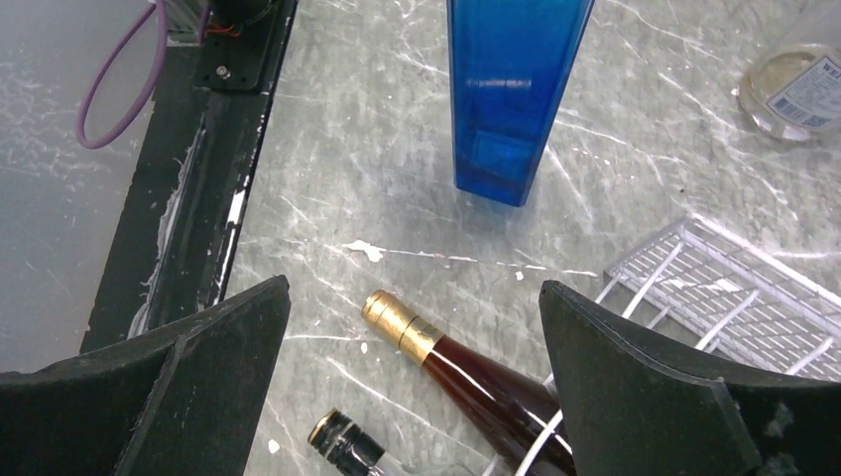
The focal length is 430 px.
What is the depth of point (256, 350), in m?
0.123
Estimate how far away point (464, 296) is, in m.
0.361
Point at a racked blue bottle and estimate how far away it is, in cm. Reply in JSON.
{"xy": [515, 37], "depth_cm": 18.4}
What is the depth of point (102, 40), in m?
0.464
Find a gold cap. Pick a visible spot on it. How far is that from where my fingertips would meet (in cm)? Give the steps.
Where the fingertips would meet: pixel (411, 290), depth ≈ 14.9 cm
Gold cap: pixel (404, 327), depth ≈ 31.7 cm
Ahead = object depth - fingertip depth = 31.7 - 14.9 = 16.8 cm
Right of the fingertips ≈ -1.2 cm
Down from the fingertips ≈ 4.9 cm
Total distance = √(ahead² + right² + down²) = √(16.8² + (-1.2)² + 4.9²) = 17.5 cm
